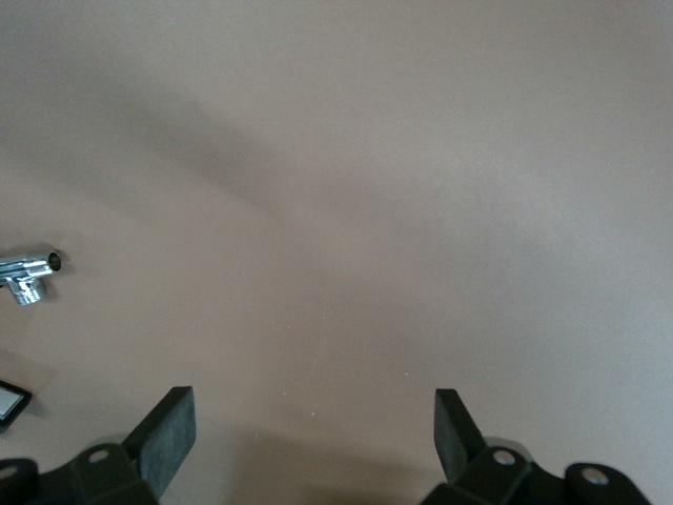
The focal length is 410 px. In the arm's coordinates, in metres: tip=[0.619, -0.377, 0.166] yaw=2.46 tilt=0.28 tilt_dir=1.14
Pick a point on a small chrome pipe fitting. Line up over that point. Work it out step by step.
Small chrome pipe fitting: at (22, 273)
Going straight down, the gripper lands at: (311, 260)
Gap right in the image ≈ -0.211 m
Gap up in the image ≈ 0.005 m, after correcting for the viewing angle (in raw pixels, the point is below the landing spot)
Image right, in the arm's axes = (cos(yaw), sin(yaw)) = (cos(2.46), sin(2.46)) = (-0.777, 0.630)
Image up, in the arm's axes = (-sin(yaw), cos(yaw)) = (-0.630, -0.777)
Move = gap right × image right + gap up × image up = -0.211 × (-0.777, 0.630) + 0.005 × (-0.630, -0.777) = (0.161, -0.137) m
Target = tip + move = (0.619, -0.377) + (0.161, -0.137) = (0.780, -0.514) m
Distance to move = √(0.161² + (-0.137)²) = 0.211 m
Lined up to begin with (within 0.02 m)? 0.211 ≥ 0.02, so no
